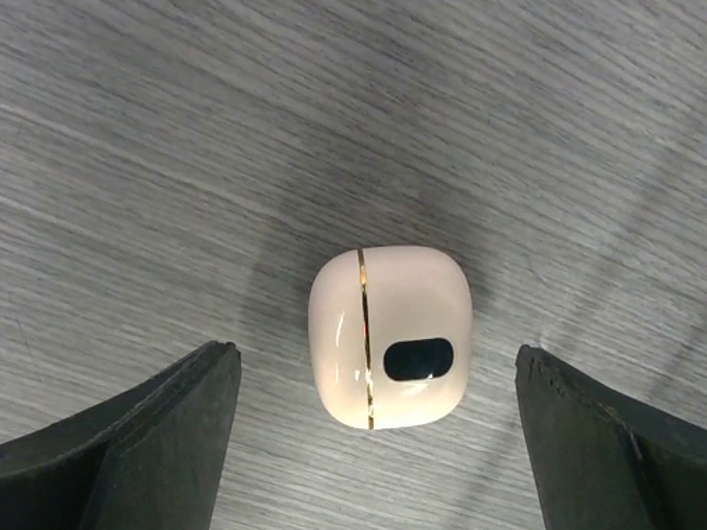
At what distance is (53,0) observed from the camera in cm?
13.2

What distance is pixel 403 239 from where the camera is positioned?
155mm

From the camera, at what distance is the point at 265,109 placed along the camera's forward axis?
0.464 ft

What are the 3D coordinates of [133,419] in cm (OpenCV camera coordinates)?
(-3.6, 2.6, 9.2)

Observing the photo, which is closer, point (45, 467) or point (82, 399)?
point (45, 467)

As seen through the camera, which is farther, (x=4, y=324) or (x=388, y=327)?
(x=4, y=324)

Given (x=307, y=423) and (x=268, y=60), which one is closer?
(x=268, y=60)

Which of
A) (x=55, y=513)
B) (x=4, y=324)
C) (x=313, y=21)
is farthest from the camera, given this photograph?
(x=4, y=324)

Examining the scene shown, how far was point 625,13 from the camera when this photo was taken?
0.447 feet

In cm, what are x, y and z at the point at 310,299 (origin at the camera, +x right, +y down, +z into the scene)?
(-1.1, 0.9, 14.6)

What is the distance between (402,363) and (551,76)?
84mm

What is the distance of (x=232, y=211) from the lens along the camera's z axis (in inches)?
5.93

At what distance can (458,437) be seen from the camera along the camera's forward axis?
0.181 m

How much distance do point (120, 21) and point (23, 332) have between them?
91mm

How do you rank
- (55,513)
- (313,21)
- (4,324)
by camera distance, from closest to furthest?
1. (55,513)
2. (313,21)
3. (4,324)

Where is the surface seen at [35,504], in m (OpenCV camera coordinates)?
(-0.036, 0.027, 0.063)

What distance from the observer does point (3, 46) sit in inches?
5.30

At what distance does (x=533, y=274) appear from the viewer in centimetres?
16.1

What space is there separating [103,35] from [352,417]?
0.114m

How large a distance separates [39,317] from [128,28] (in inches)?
3.28

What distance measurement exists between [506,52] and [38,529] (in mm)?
136

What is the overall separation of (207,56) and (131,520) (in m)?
0.104

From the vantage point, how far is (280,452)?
180 millimetres
